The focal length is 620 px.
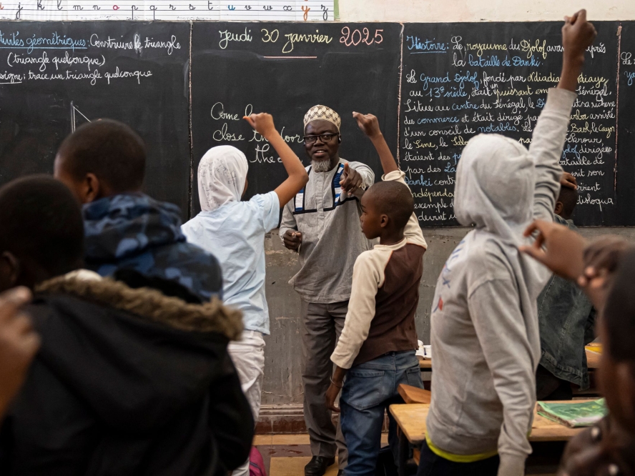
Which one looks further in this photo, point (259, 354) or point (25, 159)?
point (25, 159)

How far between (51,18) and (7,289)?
139 inches

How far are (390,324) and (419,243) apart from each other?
370 millimetres

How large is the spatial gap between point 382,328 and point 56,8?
303 cm

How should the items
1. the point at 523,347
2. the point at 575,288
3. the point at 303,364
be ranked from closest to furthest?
1. the point at 523,347
2. the point at 575,288
3. the point at 303,364

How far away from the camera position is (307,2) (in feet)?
13.4

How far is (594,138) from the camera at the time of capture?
409cm

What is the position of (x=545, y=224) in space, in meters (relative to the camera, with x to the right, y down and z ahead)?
(0.42, -0.03, 1.14)

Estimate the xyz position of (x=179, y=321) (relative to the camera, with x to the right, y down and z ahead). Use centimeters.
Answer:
(-22, 13, 99)

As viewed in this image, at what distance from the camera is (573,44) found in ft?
5.29

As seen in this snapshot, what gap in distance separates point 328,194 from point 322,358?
3.03 feet

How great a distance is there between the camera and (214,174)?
8.39 feet

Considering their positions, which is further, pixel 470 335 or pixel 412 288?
pixel 412 288

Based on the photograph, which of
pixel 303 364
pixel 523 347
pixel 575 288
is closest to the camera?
pixel 523 347

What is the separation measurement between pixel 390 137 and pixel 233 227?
1.93 metres

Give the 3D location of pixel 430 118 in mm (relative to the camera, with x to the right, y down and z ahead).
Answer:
(751, -794, 4090)

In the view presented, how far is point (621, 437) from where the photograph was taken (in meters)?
0.81

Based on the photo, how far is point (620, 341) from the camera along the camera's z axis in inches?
27.2

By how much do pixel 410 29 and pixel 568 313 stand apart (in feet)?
7.65

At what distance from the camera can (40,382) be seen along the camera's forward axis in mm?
915

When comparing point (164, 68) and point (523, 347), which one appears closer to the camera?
point (523, 347)

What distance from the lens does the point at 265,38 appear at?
4.04 meters

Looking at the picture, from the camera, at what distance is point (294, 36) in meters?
4.04
